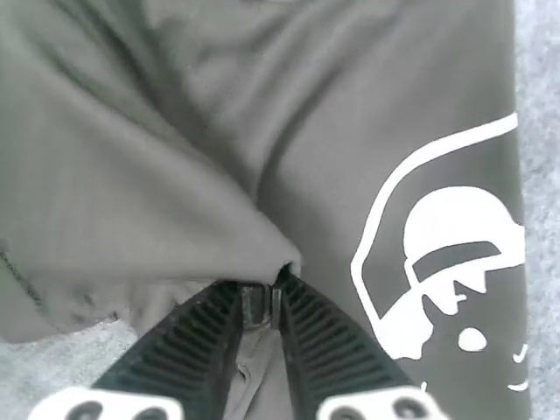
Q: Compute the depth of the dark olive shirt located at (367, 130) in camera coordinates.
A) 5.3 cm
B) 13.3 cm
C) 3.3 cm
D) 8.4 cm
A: B
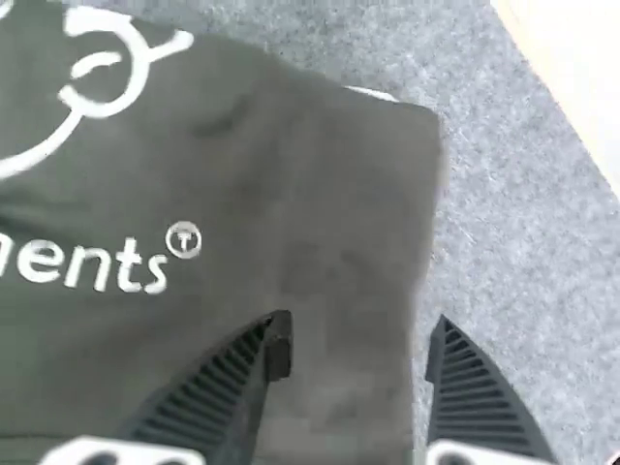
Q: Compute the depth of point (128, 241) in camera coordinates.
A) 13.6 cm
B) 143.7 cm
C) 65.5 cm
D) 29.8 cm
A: A
